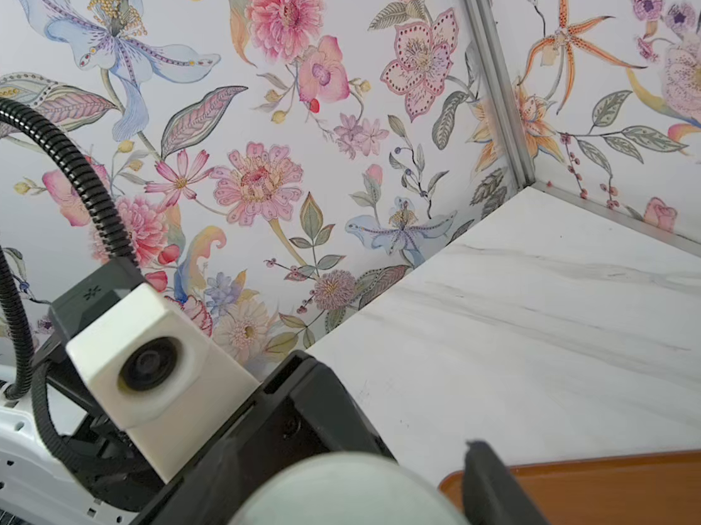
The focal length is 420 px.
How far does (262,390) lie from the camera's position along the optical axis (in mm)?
188

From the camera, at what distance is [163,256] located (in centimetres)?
71.4

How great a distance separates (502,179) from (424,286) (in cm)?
30.7

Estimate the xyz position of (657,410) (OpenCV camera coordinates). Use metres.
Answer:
(0.334, 0.148, 0.469)

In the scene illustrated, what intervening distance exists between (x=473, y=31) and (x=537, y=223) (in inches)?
13.61

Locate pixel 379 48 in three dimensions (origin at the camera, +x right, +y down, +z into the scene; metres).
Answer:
(0.049, -0.345, 0.702)

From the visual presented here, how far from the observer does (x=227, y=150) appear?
0.68 m

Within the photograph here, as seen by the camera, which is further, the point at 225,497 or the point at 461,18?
the point at 461,18

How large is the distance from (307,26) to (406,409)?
565 millimetres

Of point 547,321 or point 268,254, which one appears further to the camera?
point 268,254

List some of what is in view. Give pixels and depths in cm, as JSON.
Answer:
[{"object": "tray", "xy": [676, 524], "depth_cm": 39.6}]

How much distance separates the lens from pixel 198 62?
0.61m

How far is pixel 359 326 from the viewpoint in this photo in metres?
0.79

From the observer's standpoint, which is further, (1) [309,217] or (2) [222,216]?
(1) [309,217]

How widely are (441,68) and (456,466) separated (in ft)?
2.00

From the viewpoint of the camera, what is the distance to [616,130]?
0.62m

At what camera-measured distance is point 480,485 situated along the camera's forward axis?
0.286 feet

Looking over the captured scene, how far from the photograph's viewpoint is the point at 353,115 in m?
0.73
